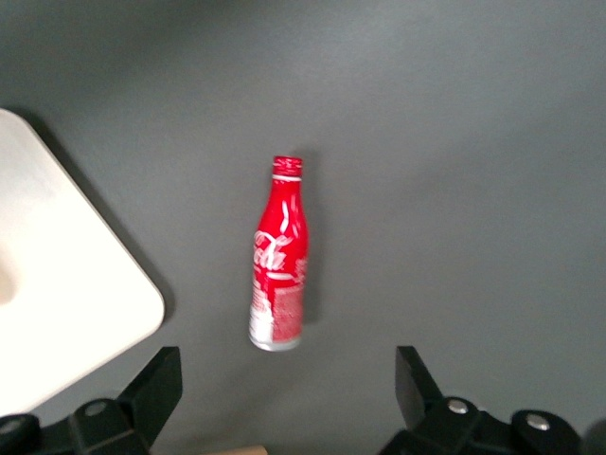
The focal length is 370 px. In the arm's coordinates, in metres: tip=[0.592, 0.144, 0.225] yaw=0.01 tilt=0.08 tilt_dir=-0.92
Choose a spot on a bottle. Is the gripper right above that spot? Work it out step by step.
Bottle: pixel (280, 269)
Going straight down, the gripper lands at: (287, 250)
Offset right in the image: about -0.007 m
Offset up in the image: about -0.017 m
Image right, in the arm's axes = (cos(yaw), sin(yaw)) = (cos(0.01), sin(0.01)) = (1.000, 0.010)
Image up, in the arm's axes = (-sin(yaw), cos(yaw)) = (-0.010, 1.000)
Move = offset right * image right + offset up * image up = -0.007 * (1.000, 0.010) + (-0.017) * (-0.010, 1.000) = (-0.007, -0.017) m
Goal = tip + move = (0.592, 0.144) + (-0.007, -0.017) = (0.585, 0.127) m
Distance to move = sqrt((-0.007)^2 + (-0.017)^2) = 0.018 m
Lined up (within 0.02 m)? 0.018 < 0.02, so yes
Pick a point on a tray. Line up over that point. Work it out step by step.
Tray: pixel (85, 313)
Going straight down, the gripper lands at: (287, 250)
Offset right in the image: about -0.219 m
Offset up in the image: about -0.076 m
Image right, in the arm's axes = (cos(yaw), sin(yaw)) = (cos(0.01), sin(0.01)) = (1.000, 0.010)
Image up, in the arm's axes = (-sin(yaw), cos(yaw)) = (-0.010, 1.000)
Move = offset right * image right + offset up * image up = -0.219 * (1.000, 0.010) + (-0.076) * (-0.010, 1.000) = (-0.218, -0.078) m
Goal = tip + move = (0.592, 0.144) + (-0.218, -0.078) = (0.374, 0.066) m
Distance to move = sqrt((-0.218)^2 + (-0.078)^2) = 0.232 m
Lined up already (within 0.02 m)? 0.232 >= 0.02, so no
